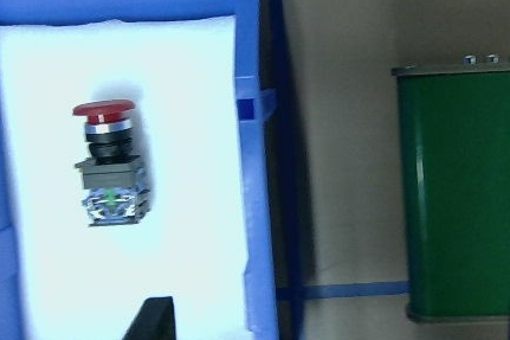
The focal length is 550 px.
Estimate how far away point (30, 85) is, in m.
0.370
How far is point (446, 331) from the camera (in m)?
0.414
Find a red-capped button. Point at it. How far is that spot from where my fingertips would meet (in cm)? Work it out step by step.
Where the fingertips would meet: pixel (347, 308), depth: about 16.0 cm
Red-capped button: pixel (97, 111), depth: about 33.7 cm
Ahead = object depth - fingertip depth = 33.7 - 16.0 = 17.7 cm
Right of the fingertips: about -14.0 cm
Down from the fingertips: about -5.7 cm
Straight-line distance = sqrt(ahead^2 + right^2 + down^2) = sqrt(17.7^2 + (-14.0)^2 + (-5.7)^2) = 23.3 cm
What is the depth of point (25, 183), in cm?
37.4
